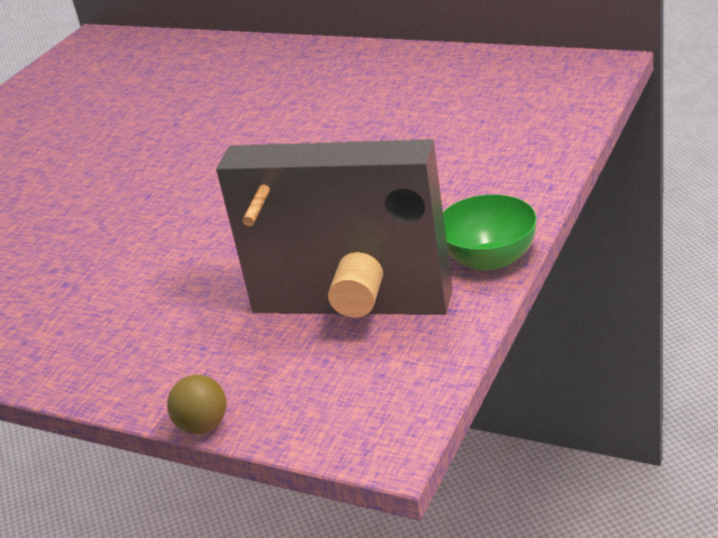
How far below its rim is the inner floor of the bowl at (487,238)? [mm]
47 mm
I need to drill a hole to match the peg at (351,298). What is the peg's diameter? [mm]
47 mm
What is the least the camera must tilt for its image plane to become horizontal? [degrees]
55°
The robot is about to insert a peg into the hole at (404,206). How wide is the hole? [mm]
41 mm
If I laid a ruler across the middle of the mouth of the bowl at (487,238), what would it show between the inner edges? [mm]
106 mm
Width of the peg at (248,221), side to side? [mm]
11 mm
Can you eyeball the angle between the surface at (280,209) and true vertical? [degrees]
0°
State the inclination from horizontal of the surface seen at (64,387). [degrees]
0°
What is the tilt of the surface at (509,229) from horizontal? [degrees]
47°
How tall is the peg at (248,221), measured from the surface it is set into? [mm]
58 mm
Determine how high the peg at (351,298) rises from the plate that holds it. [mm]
47 mm
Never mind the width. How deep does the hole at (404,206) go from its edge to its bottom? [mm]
44 mm
